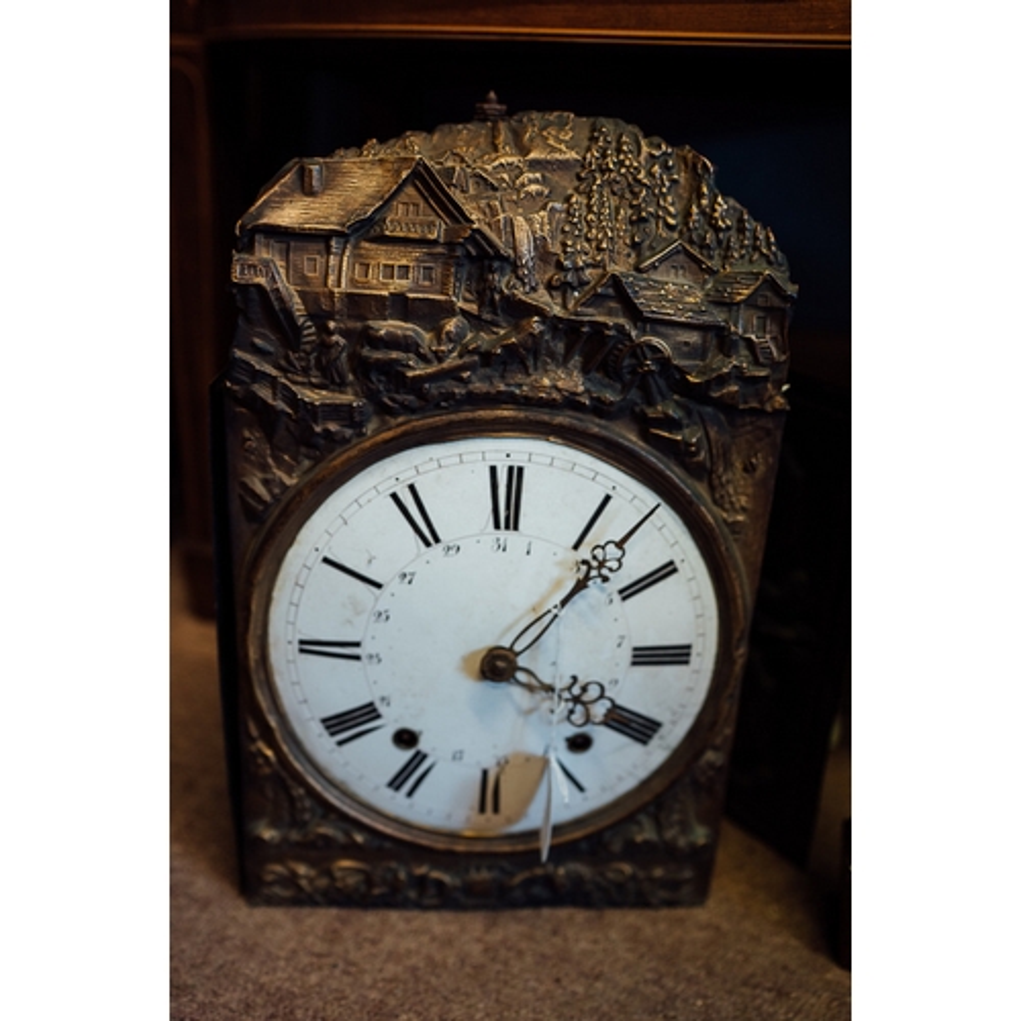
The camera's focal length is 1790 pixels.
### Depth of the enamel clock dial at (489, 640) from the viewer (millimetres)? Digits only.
905

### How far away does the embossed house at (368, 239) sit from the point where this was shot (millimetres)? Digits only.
852

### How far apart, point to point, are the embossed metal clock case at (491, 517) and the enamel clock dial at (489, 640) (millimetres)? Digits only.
65

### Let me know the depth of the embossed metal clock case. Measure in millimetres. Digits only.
887

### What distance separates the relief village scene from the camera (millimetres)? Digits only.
856

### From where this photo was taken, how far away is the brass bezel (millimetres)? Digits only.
873

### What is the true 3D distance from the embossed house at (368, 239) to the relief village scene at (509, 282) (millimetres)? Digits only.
70

